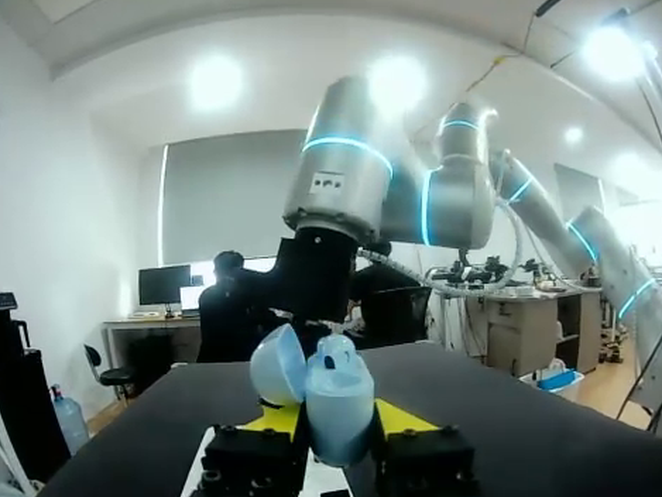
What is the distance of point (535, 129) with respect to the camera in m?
2.591

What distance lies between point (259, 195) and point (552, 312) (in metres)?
2.599

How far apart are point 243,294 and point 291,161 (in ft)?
9.004

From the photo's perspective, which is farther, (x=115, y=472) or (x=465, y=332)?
(x=465, y=332)

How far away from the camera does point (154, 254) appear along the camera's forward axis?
2567mm

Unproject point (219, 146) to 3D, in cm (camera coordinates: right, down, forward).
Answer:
(-112.2, -106.8, 275.9)

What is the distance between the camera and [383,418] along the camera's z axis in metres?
0.086

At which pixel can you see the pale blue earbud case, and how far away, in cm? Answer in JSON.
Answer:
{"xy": [338, 396], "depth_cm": 8.8}

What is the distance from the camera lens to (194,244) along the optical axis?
2.630 meters

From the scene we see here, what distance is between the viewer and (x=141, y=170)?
2610 millimetres

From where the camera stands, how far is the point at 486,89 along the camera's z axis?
6.903ft

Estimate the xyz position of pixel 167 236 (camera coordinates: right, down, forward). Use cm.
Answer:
(-159.9, -16.3, 260.6)

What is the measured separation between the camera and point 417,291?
1.774m

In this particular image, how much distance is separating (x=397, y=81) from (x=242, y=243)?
1975mm

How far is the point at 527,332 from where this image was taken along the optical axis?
1442 mm

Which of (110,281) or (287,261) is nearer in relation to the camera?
(287,261)

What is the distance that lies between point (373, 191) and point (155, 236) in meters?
2.917

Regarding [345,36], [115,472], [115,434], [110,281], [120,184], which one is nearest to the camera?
[115,472]
